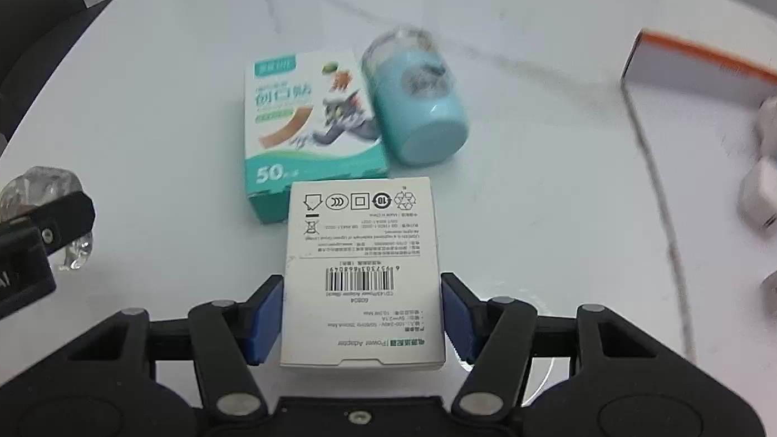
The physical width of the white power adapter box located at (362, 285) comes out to 0.051m.
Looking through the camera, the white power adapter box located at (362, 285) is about 0.132m away.
